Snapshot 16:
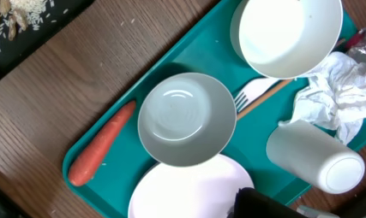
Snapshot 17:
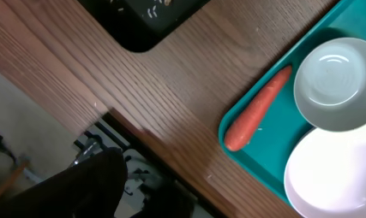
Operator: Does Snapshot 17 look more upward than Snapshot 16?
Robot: No.
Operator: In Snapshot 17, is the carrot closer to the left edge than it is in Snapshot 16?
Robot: No.
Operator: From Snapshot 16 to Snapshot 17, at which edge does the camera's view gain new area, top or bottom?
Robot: Bottom.
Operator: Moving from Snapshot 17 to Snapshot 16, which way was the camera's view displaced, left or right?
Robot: Right.
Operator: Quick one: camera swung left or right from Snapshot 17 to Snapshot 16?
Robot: Right.
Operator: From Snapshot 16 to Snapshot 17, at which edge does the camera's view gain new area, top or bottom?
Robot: Bottom.
